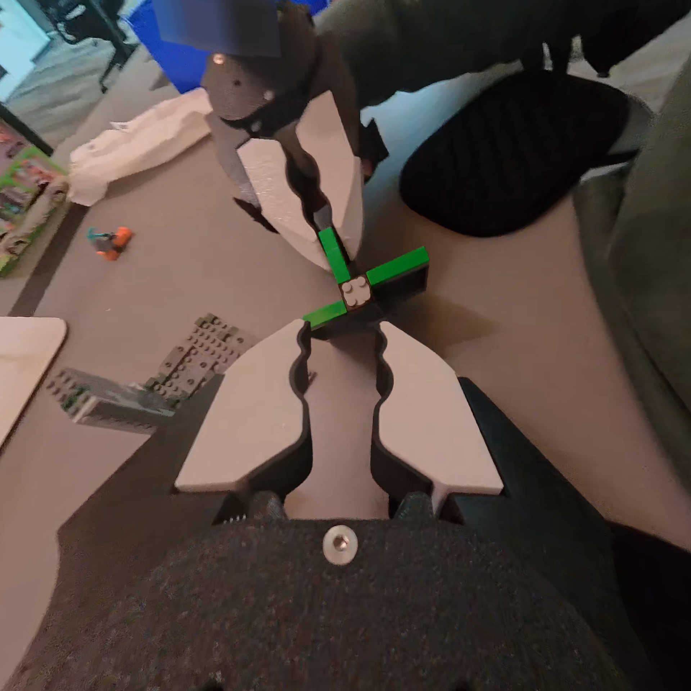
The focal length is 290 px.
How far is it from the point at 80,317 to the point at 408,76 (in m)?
0.398

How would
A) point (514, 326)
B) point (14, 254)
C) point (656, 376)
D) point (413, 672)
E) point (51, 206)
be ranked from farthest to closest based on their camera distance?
point (51, 206) > point (14, 254) > point (514, 326) > point (656, 376) > point (413, 672)

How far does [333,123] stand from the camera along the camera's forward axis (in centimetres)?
16.3

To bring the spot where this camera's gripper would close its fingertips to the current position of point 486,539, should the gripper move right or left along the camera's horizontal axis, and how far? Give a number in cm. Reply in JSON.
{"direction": "right", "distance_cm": 2.6}

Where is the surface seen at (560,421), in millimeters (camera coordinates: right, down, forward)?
(123, 44, 166)

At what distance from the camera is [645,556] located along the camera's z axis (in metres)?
0.125

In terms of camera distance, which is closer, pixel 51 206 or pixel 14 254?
pixel 14 254

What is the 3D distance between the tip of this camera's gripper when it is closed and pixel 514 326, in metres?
0.126

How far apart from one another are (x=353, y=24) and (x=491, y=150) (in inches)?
5.39

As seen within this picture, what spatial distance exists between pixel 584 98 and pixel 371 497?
349 mm

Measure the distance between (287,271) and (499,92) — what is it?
253mm

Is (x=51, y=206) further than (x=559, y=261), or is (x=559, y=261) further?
(x=51, y=206)

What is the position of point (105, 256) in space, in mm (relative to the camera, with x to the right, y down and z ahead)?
(-281, -105, 340)

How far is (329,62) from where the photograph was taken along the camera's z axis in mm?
162

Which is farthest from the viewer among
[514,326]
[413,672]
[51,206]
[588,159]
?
[51,206]

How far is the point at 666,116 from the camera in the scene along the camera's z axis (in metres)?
0.144

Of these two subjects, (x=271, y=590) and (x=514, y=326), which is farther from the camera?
(x=514, y=326)

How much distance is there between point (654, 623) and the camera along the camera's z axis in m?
0.114

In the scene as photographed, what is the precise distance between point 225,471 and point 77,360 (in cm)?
33.0

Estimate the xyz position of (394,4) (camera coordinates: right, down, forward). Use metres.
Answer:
(0.034, -0.240, 0.204)

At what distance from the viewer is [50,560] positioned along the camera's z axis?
20.9cm

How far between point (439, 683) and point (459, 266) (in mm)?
228

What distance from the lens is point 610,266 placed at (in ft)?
0.559

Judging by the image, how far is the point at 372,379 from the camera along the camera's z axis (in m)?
0.205

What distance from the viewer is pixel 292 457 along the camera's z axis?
68mm

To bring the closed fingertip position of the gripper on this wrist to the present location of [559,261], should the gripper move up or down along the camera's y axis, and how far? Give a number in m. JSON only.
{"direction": "up", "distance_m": 0.051}

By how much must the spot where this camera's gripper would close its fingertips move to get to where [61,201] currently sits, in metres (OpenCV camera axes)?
(-0.435, -0.213, 0.301)
